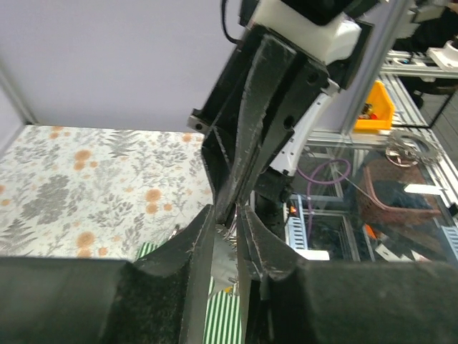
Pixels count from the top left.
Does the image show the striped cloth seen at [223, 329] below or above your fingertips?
below

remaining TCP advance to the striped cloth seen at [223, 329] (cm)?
2.7 centimeters

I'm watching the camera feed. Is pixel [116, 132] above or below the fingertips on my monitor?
above

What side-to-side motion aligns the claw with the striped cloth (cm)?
left by 0.9 centimeters

